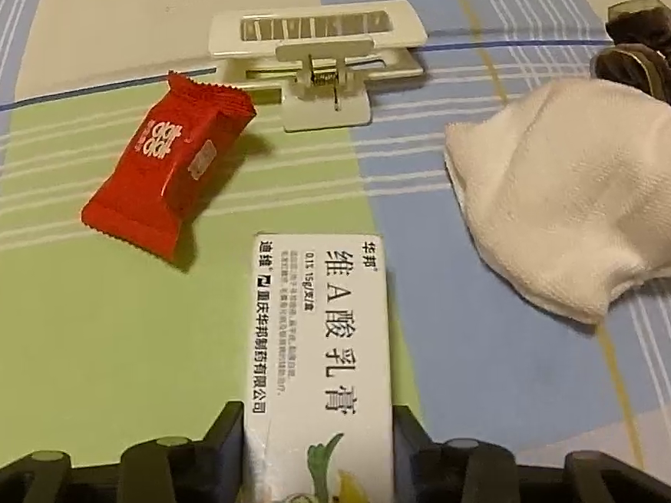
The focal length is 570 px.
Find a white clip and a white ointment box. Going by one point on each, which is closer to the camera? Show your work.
White clip: pixel (319, 53), depth: about 20.3 cm
White ointment box: pixel (319, 362), depth: about 14.7 cm
Depths: 14.7 < 20.3
Answer: white ointment box
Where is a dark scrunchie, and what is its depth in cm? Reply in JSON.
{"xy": [653, 56], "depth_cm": 19.1}
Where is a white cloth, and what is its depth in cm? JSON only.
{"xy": [588, 192], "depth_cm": 16.0}
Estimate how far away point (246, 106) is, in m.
0.191
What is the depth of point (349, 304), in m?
0.154
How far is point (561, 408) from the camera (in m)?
0.174
